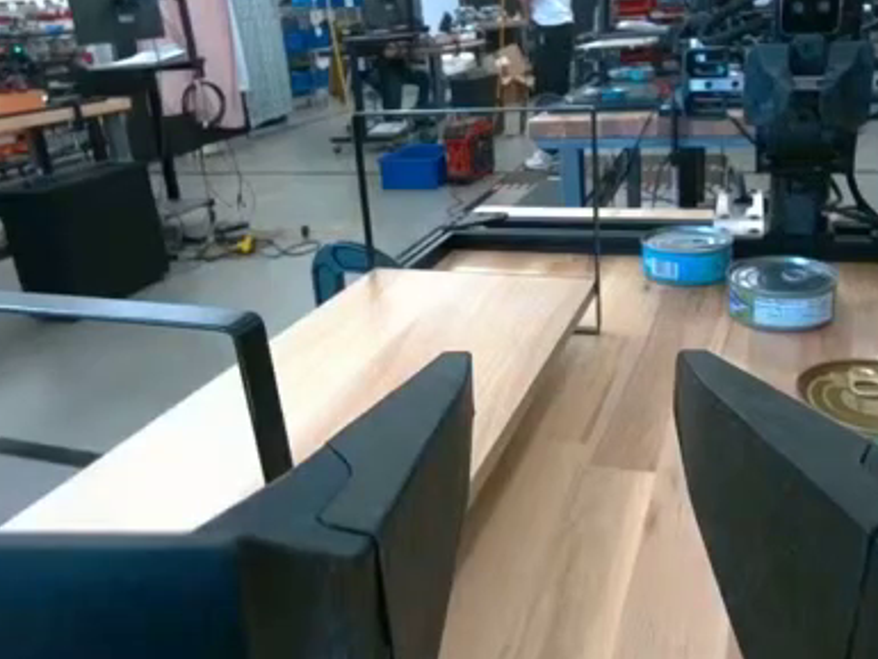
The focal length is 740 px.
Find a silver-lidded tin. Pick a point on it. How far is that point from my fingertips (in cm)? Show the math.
Where the fingertips would meet: pixel (583, 389), depth: about 11.0 cm
Silver-lidded tin: pixel (781, 286), depth: about 58.2 cm
Forward = object depth - fingertip depth = 58.2 - 11.0 = 47.2 cm
Right of the fingertips: about 19.9 cm
Down from the fingertips: about 0.2 cm
Total distance = sqrt(forward^2 + right^2 + down^2) = sqrt(47.2^2 + 19.9^2 + 0.2^2) = 51.2 cm
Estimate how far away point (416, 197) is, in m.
4.671
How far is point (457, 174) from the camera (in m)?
4.911
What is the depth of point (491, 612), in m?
0.323
